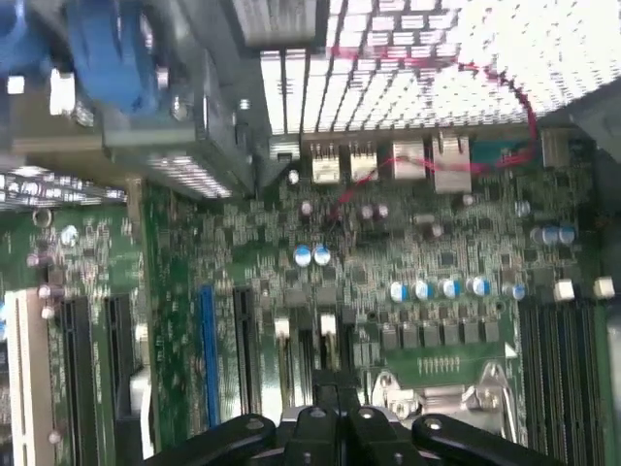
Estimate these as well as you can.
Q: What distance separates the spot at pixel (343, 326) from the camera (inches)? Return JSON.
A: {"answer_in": 7.4}
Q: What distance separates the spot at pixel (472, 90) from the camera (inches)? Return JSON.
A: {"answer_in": 4.8}
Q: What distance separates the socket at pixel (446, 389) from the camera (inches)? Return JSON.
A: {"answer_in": 7.5}
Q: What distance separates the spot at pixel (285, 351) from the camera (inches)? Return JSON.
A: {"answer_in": 7.4}
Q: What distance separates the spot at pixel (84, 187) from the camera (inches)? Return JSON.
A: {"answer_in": 5.8}
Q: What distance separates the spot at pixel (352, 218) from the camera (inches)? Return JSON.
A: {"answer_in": 7.6}
